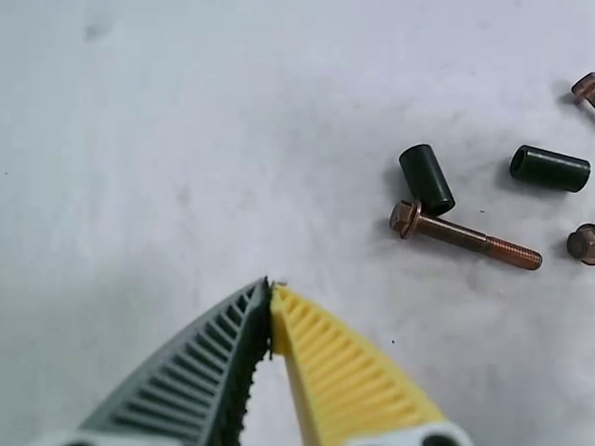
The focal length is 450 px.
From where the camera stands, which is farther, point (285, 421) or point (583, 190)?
point (583, 190)

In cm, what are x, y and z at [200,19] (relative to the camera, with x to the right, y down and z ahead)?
(-6.0, -12.5, 27.7)

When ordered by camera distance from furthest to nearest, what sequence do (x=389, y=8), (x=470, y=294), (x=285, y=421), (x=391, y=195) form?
(x=389, y=8) > (x=391, y=195) > (x=470, y=294) > (x=285, y=421)

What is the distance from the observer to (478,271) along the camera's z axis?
0.21m

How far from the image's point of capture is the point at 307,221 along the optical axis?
0.22m

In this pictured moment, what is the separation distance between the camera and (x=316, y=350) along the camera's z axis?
0.11m

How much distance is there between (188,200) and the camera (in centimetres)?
22.2

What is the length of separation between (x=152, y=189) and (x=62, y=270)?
55 mm

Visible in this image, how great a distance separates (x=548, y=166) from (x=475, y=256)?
0.06 m

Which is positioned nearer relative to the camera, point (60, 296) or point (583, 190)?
point (60, 296)

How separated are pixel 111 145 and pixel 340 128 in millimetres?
121

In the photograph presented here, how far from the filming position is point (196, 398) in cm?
8.7

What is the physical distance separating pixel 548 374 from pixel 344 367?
14.2 cm

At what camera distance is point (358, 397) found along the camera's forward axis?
0.302ft

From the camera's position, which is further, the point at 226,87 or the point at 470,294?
the point at 226,87

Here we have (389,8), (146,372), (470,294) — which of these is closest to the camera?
(146,372)

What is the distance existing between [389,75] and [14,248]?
21.6 centimetres

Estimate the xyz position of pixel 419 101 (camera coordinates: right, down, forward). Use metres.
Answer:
(0.070, -0.070, 0.258)

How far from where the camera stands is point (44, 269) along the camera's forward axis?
203mm

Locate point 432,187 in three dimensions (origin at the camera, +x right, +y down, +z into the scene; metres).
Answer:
(0.065, -0.017, 0.215)

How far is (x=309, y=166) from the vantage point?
235 millimetres

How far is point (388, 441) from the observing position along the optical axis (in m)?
0.08

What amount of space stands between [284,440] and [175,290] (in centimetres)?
7.8
